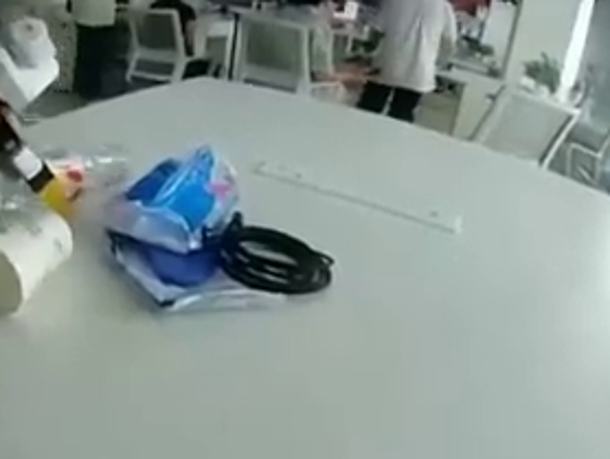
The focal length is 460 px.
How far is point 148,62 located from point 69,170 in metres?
2.85

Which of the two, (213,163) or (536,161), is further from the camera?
(536,161)

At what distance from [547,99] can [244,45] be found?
1640 millimetres

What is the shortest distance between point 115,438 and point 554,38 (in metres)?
5.74

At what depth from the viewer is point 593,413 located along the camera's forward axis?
1.057 feet

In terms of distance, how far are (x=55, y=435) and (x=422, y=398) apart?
10.00 inches

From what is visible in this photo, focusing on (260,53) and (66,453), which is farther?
(260,53)

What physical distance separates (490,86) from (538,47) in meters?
2.50

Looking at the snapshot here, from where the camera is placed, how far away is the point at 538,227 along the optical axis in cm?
68.9

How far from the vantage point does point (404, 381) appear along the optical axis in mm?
332

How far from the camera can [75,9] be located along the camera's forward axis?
3.11 metres

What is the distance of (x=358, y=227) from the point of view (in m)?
0.56

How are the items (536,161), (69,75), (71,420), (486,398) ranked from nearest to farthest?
(71,420), (486,398), (536,161), (69,75)

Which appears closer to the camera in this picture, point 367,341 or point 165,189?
point 367,341

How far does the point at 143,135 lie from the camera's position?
0.74m

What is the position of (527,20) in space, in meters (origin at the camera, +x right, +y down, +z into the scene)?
(2.552, -2.485, 4.565)

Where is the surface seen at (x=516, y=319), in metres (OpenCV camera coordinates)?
(0.218, 0.087, 0.434)

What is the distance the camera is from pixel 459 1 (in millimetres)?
4915

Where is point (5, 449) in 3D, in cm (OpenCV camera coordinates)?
(-18.0, 12.6, 21.2)

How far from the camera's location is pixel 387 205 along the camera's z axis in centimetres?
62.8

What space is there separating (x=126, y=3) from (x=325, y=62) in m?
1.84

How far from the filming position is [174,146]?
709 mm

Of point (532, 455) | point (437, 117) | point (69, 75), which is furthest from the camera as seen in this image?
point (69, 75)
